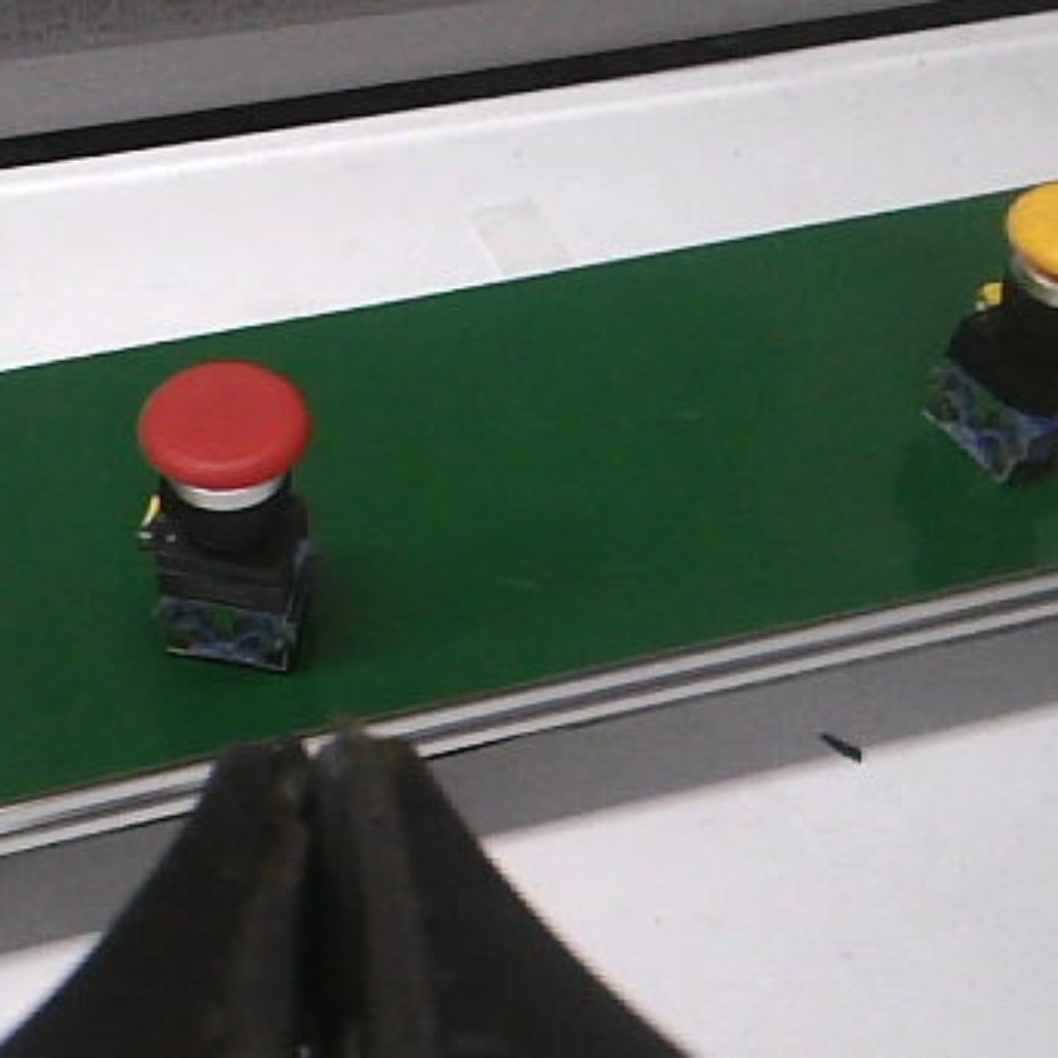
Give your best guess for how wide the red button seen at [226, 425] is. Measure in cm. 3.7cm.
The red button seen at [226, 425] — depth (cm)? 33.2cm.
